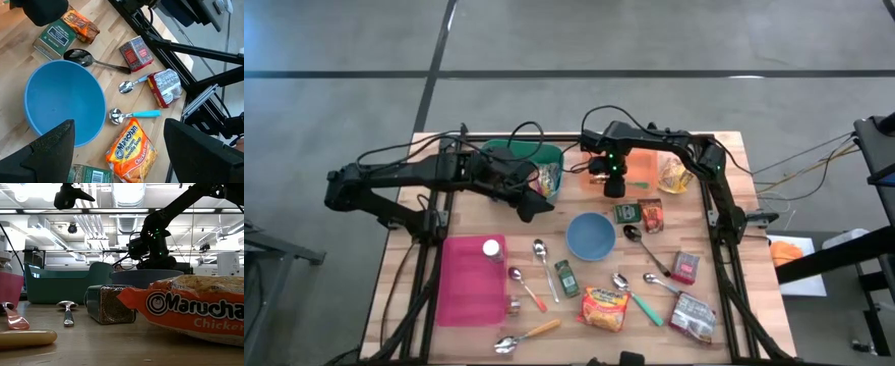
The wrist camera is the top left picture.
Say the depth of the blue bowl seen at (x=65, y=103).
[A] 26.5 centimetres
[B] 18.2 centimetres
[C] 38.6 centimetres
[C] 38.6 centimetres

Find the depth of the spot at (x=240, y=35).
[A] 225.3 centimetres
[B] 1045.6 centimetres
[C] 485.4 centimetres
[C] 485.4 centimetres

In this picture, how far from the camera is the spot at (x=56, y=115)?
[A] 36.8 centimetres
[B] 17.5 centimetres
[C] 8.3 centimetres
[A] 36.8 centimetres

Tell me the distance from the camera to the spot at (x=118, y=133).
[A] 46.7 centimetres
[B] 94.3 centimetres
[A] 46.7 centimetres

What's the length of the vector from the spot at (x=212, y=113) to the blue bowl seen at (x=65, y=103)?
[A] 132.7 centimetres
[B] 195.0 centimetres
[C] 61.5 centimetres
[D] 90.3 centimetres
[C] 61.5 centimetres

